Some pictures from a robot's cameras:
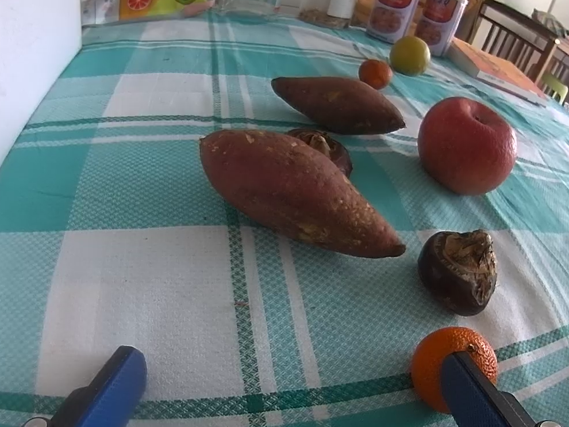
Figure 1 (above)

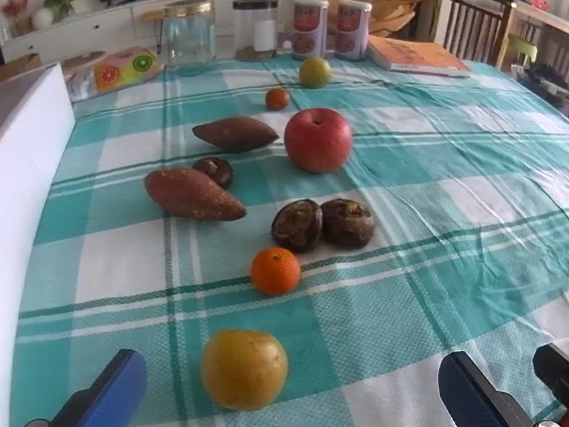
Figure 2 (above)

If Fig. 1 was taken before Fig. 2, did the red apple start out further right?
yes
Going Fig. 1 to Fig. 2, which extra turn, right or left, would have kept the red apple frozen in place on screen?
left
